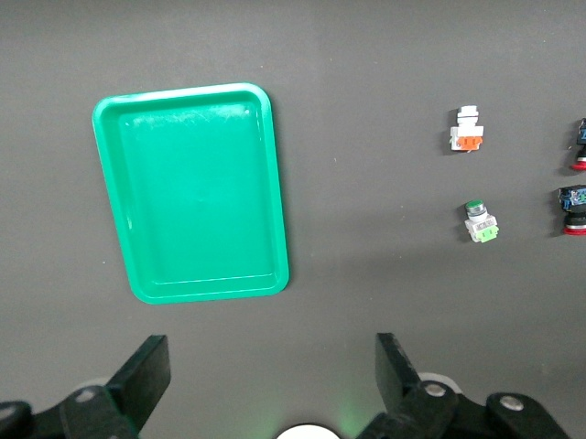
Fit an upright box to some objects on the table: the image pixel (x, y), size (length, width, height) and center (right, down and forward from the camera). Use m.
1. white orange connector: [467, 136]; [0.062, 0.039, 0.029]; [0.256, -0.136, 0.524] m
2. white green connector: [482, 226]; [0.065, 0.043, 0.030]; [0.292, 0.001, 0.558] m
3. green plastic tray: [191, 175]; [0.328, 0.260, 0.030]; [-0.149, -0.030, 0.559] m

